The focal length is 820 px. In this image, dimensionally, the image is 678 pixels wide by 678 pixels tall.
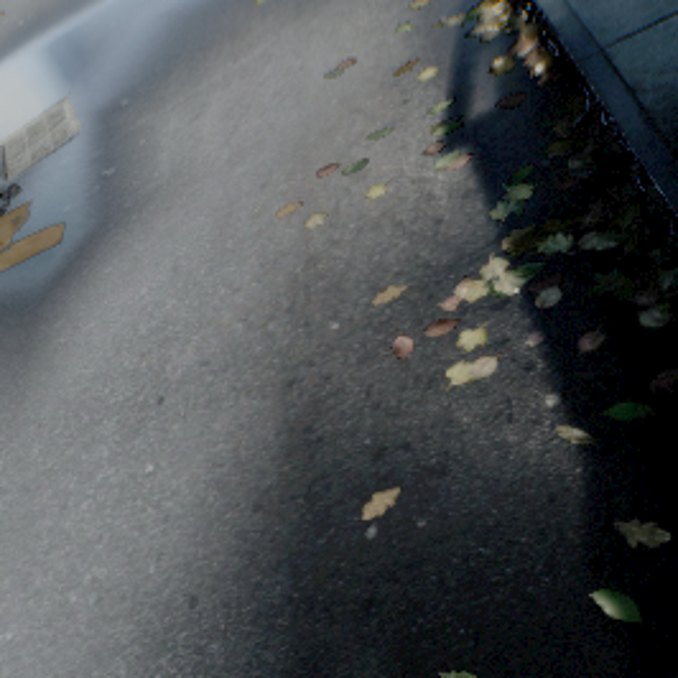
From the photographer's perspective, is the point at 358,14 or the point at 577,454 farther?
the point at 358,14

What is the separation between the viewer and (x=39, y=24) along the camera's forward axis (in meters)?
11.3

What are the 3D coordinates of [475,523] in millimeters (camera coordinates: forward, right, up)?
(3075, 526, -722)

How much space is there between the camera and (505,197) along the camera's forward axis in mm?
4414

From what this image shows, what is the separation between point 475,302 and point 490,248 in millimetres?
367

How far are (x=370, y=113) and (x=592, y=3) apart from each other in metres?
1.45

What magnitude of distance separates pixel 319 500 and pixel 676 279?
1740mm

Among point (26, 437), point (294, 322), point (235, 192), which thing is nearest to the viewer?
point (294, 322)

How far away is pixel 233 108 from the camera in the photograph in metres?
6.78

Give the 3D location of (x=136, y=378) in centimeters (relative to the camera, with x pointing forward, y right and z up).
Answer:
(479, -118, -26)

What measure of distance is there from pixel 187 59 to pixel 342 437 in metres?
5.32

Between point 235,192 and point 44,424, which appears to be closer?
point 44,424

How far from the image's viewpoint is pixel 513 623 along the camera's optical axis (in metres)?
2.71

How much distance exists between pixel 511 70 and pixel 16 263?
3950 mm

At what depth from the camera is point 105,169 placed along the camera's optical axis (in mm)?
7114

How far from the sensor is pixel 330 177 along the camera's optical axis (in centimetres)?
539

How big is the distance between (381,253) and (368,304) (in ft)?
1.28

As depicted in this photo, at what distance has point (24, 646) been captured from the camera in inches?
143

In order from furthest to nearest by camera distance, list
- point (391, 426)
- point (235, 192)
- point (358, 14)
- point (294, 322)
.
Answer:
1. point (358, 14)
2. point (235, 192)
3. point (294, 322)
4. point (391, 426)

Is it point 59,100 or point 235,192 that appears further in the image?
point 59,100

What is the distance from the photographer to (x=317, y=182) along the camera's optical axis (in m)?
5.42

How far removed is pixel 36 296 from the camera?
6086 mm

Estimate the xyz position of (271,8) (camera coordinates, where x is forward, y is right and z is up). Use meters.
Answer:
(7.85, -0.60, 2.79)
